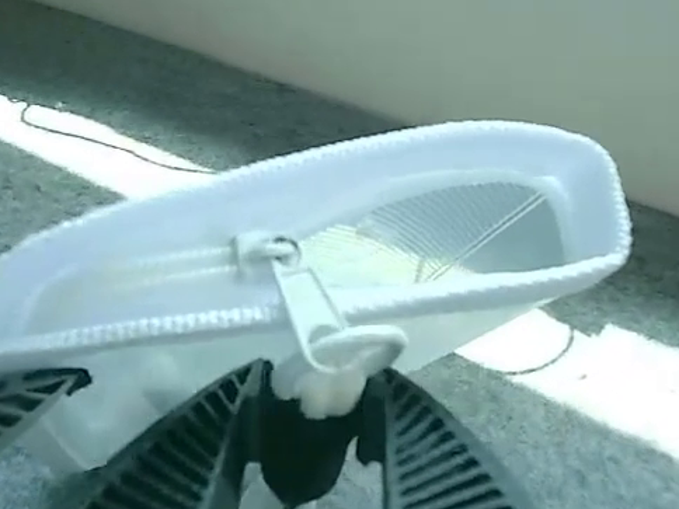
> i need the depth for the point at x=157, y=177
41.8 centimeters
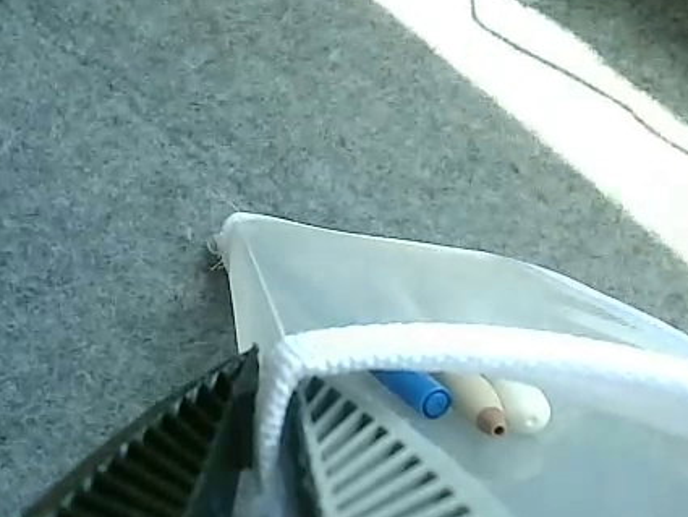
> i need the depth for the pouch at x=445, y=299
30.2 centimeters
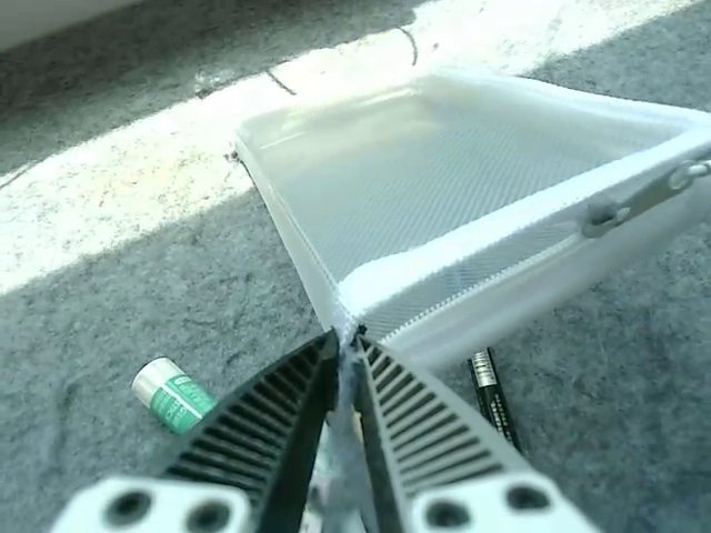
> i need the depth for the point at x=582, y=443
19.9 centimeters
